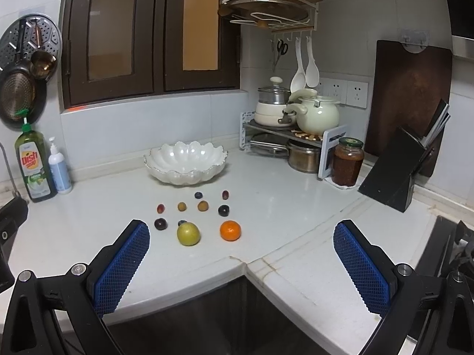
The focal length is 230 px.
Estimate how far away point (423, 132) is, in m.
0.517
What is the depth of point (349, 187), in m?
0.671
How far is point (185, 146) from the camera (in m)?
0.856
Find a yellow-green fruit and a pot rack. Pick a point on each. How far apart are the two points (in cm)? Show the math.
Yellow-green fruit: pixel (187, 234), depth ≈ 42.3 cm
Pot rack: pixel (293, 137), depth ≈ 75.9 cm
Gap across the image ≈ 35.8 cm
Depth gap = 75.9 - 42.3 = 33.6 cm
Straight-line distance = √(gap across the image² + depth gap²) = √(35.8² + 33.6²) = 49.1 cm
